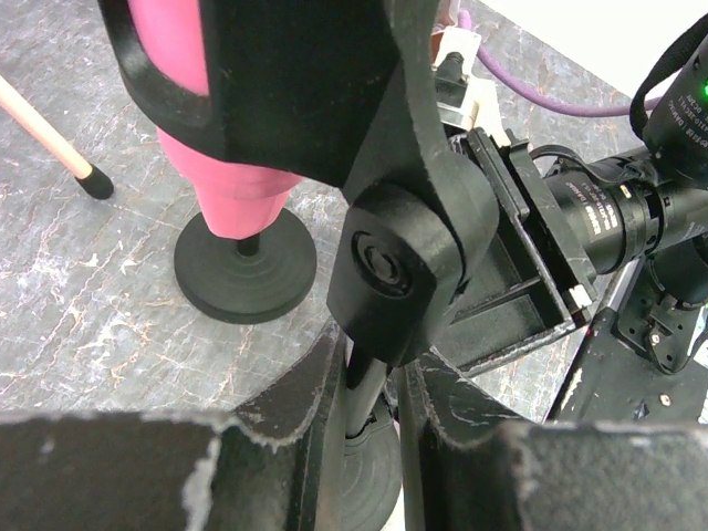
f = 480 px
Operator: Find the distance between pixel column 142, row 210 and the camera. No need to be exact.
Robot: ~39 centimetres
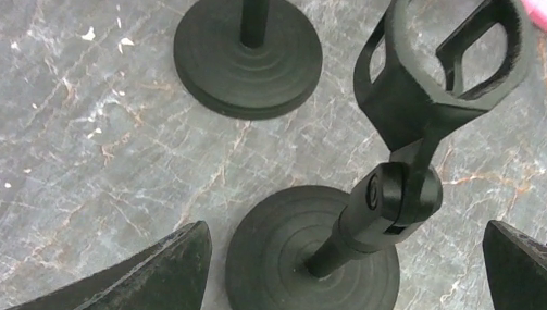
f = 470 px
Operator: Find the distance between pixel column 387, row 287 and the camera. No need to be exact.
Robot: ~30 centimetres
